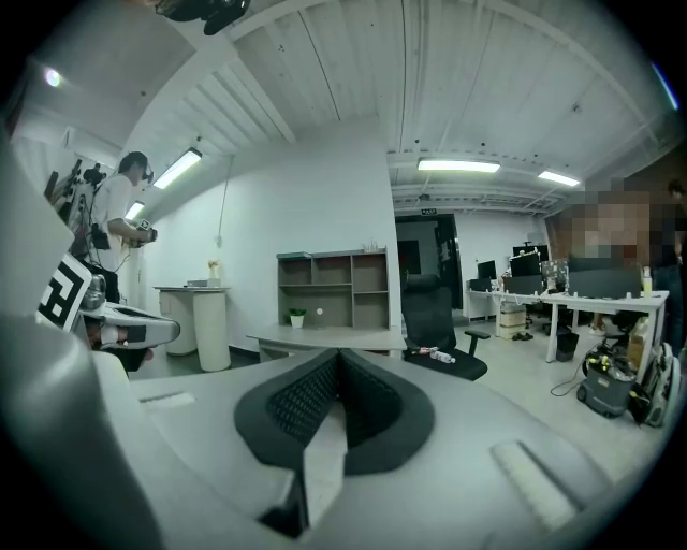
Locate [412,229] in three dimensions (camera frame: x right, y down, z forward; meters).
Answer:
(1.796, -1.096, 3.910)

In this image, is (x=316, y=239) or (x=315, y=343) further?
(x=316, y=239)

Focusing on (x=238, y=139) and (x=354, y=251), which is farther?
(x=238, y=139)

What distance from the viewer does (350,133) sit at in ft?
4.482

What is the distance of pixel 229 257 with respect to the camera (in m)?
1.613

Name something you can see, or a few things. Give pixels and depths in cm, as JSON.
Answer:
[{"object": "desk", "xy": [321, 339], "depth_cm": 94.7}]

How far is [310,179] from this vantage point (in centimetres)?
142.1

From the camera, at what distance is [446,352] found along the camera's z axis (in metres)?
1.145

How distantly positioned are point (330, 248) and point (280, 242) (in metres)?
0.493

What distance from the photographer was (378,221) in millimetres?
1263

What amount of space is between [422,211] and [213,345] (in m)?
3.780

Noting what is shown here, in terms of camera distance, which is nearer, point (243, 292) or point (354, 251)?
point (354, 251)

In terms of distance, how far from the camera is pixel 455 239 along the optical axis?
3.301 meters

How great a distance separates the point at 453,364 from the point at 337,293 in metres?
1.019

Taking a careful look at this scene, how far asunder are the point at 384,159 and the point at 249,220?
148.0 cm

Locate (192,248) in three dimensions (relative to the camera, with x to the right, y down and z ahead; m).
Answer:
(-2.109, -0.332, 1.811)

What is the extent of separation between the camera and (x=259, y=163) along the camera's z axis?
1613mm

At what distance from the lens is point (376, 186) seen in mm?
1283
